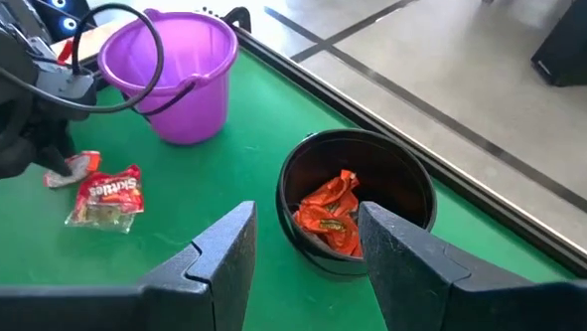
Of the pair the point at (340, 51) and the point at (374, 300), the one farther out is the point at (340, 51).
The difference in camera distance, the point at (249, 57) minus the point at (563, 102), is -121 centimetres.
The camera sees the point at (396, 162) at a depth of 35 centimetres.
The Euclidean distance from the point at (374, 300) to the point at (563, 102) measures 210 centimetres.
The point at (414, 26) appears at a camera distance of 224 centimetres.
